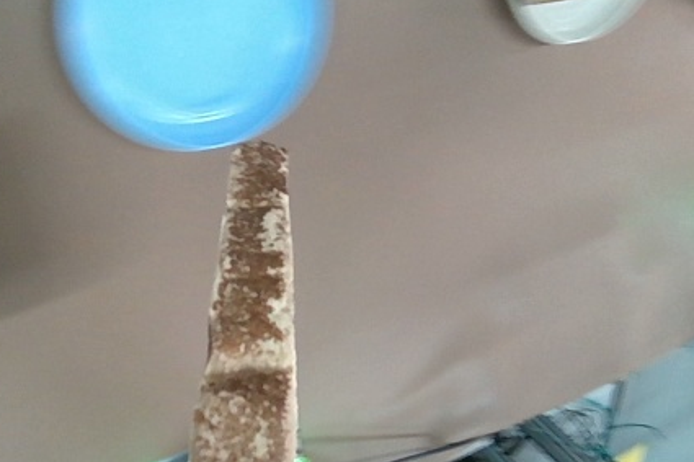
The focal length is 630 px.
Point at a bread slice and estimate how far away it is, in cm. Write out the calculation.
Location: (244, 441)
Opposite edges: (202, 391), (296, 395)
Apparent size = √((296 - 202)² + (395 - 391)²) = 94 px
Physical size ≈ 1.8 cm
Distance from the camera = focal length × physical size / apparent size = 630 × 1.8 / 94 = 12.1 cm
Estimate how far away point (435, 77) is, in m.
0.621
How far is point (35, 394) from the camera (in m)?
0.600
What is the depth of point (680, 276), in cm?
100.4
